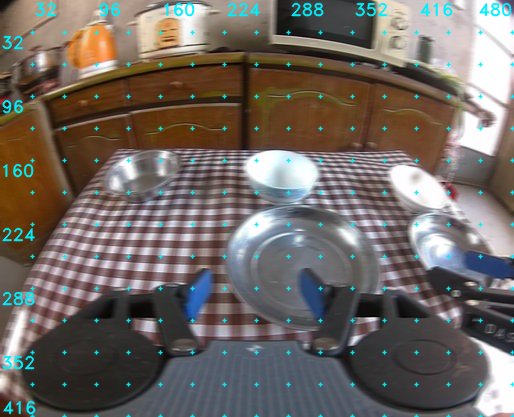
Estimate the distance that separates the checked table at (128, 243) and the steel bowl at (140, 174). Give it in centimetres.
18.6 centimeters

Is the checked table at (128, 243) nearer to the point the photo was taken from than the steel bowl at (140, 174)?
yes

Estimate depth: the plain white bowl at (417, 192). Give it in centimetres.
46.8 centimeters

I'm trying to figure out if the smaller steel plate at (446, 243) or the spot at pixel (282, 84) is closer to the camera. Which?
the smaller steel plate at (446, 243)

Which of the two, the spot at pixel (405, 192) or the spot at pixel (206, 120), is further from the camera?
the spot at pixel (206, 120)

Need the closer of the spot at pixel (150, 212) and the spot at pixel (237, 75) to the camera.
the spot at pixel (150, 212)

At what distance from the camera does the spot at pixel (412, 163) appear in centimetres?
59.4 centimeters

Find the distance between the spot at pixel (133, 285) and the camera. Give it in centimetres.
29.3 centimeters

